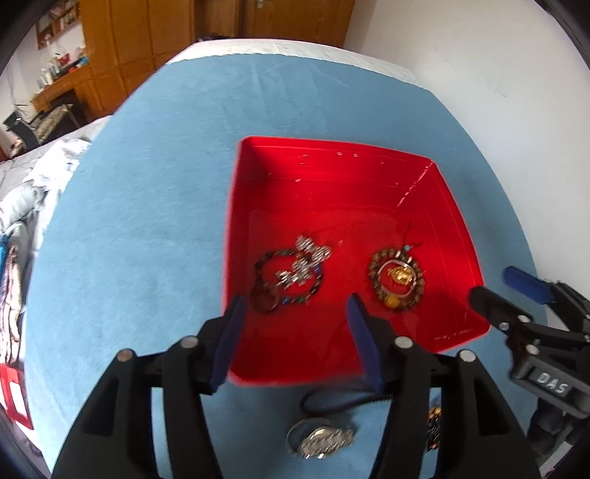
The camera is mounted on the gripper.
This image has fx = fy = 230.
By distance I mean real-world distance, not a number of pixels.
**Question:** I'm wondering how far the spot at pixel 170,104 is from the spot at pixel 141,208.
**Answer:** 27.0 centimetres

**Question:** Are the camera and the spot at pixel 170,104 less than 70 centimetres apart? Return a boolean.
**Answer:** True

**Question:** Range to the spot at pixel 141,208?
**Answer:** 24.2 centimetres

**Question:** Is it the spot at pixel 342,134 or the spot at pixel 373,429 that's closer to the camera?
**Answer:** The spot at pixel 373,429

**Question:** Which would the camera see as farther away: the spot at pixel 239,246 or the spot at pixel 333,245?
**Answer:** The spot at pixel 333,245

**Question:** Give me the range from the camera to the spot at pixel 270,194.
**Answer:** 27.2 centimetres

